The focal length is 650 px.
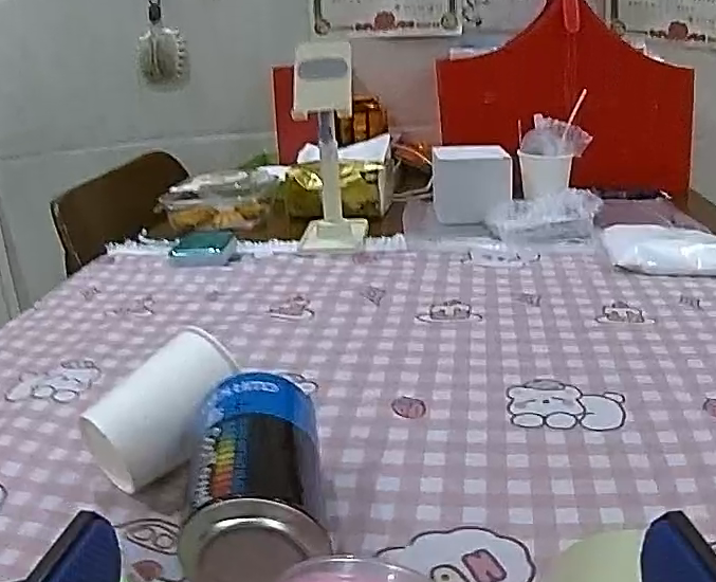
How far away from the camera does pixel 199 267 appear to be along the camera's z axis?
70.6 centimetres

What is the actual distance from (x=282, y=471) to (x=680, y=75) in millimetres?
909

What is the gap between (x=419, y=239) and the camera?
0.72 m

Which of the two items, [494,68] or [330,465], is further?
[494,68]

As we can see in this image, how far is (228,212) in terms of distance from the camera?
0.86 m

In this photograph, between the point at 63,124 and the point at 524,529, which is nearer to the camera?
the point at 524,529

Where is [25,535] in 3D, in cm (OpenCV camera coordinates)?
(-18.4, 13.1, 30.7)

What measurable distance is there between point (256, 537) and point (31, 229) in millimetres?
1410

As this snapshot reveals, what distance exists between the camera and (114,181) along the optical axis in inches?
37.08

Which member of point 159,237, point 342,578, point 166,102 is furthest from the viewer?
point 166,102

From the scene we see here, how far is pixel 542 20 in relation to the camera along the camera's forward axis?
2.939 feet

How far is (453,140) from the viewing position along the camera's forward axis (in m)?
1.01

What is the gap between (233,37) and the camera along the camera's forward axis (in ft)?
3.88

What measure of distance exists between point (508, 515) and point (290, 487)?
12.2 cm

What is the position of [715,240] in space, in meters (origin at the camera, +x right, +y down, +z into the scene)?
(0.397, -0.062, 0.650)

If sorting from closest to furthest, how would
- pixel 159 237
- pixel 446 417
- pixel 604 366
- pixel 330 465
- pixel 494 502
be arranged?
pixel 494 502 → pixel 330 465 → pixel 446 417 → pixel 604 366 → pixel 159 237

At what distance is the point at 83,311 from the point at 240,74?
0.74 m

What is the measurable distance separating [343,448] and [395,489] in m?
0.05

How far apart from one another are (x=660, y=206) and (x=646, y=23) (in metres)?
0.42

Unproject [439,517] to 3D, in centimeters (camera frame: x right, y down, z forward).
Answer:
(4.1, 11.4, 31.5)

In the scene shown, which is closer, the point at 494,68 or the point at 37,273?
the point at 494,68

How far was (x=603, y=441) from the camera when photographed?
0.36 metres

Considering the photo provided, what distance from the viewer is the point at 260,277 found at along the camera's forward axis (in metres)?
0.67
